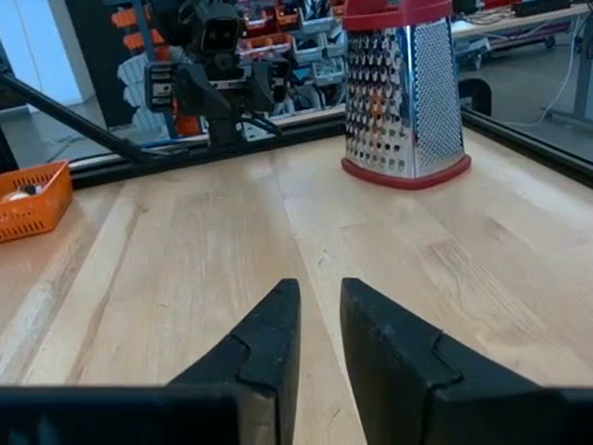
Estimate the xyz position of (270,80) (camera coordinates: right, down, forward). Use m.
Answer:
(-0.032, -0.174, 0.539)

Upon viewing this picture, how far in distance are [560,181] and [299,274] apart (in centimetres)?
30.6

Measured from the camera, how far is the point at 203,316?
368mm

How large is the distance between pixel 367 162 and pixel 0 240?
488 mm

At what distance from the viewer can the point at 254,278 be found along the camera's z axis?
407 mm

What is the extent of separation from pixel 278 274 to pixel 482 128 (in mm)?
413

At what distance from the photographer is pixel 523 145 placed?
0.563 m

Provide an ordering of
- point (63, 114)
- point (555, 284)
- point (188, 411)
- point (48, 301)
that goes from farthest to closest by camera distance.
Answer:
point (63, 114) > point (48, 301) > point (555, 284) > point (188, 411)

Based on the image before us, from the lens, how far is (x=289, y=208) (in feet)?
1.734

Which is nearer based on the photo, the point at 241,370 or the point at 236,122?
the point at 241,370

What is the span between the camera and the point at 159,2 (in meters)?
0.516

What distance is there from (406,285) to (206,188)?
356 millimetres

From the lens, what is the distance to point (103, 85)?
14.398ft

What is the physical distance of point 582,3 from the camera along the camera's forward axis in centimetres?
231.4

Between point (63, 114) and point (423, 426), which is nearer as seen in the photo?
point (423, 426)

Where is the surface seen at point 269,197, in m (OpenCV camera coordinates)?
(-0.036, -0.031, 0.562)

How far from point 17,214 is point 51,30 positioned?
496.7 cm

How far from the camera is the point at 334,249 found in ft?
1.418

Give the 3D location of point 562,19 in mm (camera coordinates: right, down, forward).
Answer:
(1364, -1043, 2319)

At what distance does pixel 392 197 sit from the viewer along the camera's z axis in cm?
50.9

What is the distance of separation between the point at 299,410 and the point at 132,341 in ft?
0.518

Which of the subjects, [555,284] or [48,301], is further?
[48,301]

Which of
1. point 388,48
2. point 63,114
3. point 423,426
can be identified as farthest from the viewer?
point 63,114
